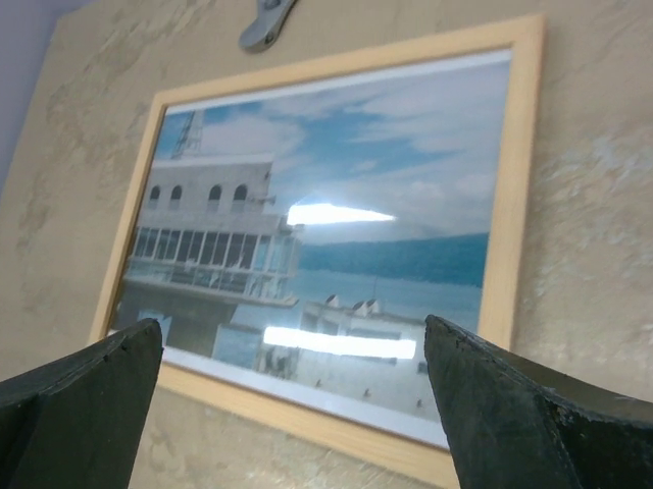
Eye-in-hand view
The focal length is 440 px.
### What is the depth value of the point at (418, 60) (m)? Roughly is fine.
0.38 m

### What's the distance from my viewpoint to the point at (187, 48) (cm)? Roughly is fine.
57 cm

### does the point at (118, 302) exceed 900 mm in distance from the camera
no

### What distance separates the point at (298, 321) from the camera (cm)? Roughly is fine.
37 cm

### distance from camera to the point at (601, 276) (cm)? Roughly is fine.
29 cm

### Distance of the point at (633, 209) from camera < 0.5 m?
yes

